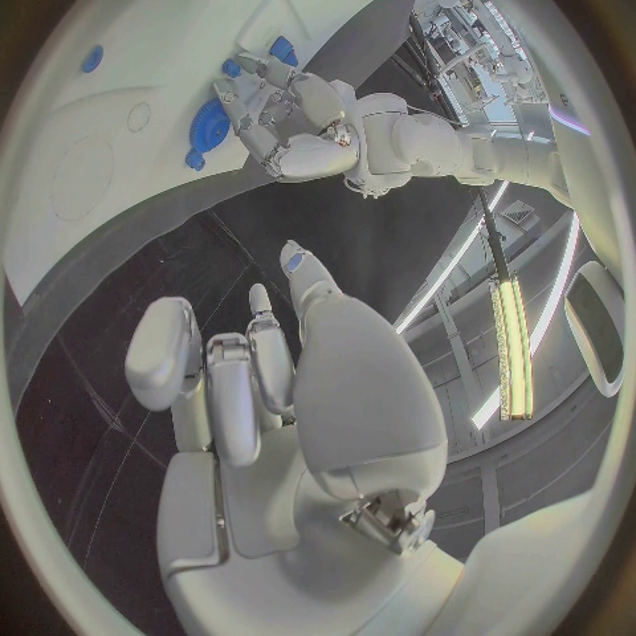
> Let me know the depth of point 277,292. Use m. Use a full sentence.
The camera is separated from point 277,292 by 1.086 m.
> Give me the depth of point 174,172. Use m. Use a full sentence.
Measured from the camera, point 174,172 is 0.160 m away.
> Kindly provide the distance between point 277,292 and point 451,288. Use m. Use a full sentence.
Measured in 3D, the distance from point 277,292 to point 451,288 is 3.006 m.
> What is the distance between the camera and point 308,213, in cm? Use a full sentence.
The camera sees point 308,213 at a depth of 84.5 cm.
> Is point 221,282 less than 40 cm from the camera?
nope
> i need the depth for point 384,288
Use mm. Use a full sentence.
Point 384,288 has a depth from the camera of 1093 mm.
